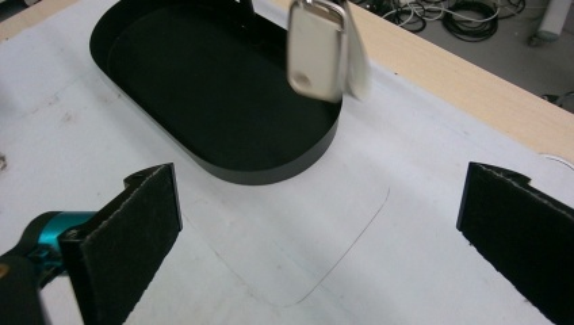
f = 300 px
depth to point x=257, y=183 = 25 centimeters
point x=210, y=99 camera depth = 30 centimeters
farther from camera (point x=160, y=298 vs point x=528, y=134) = Point x=528, y=134
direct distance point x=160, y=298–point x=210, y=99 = 18 centimeters
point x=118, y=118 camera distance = 30 centimeters
